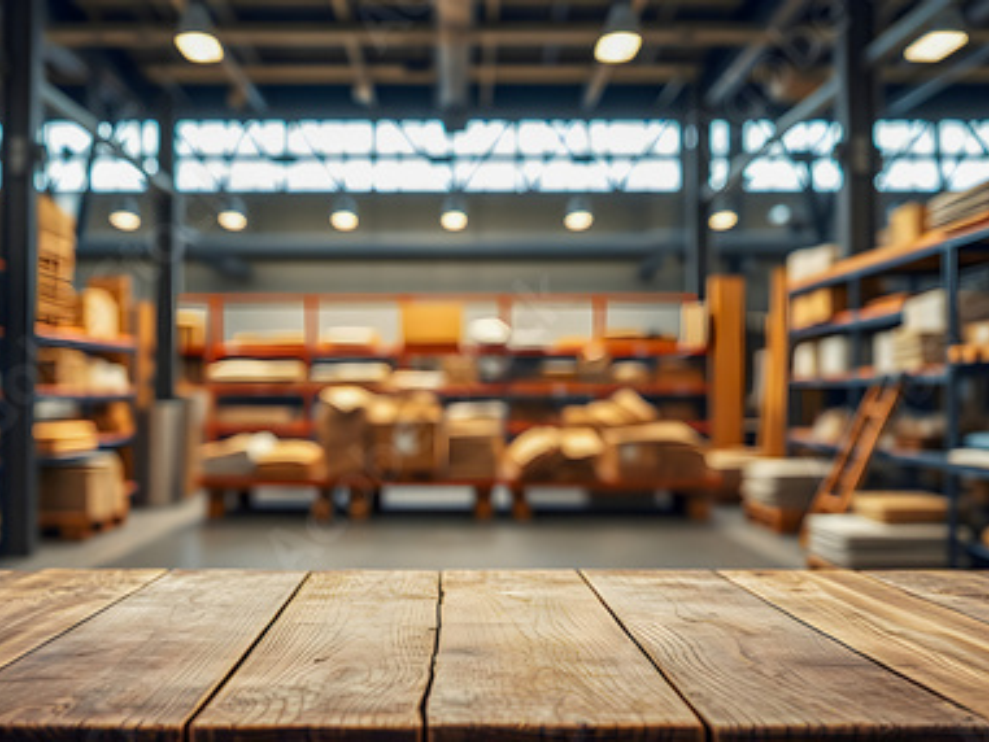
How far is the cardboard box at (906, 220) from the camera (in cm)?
518.8
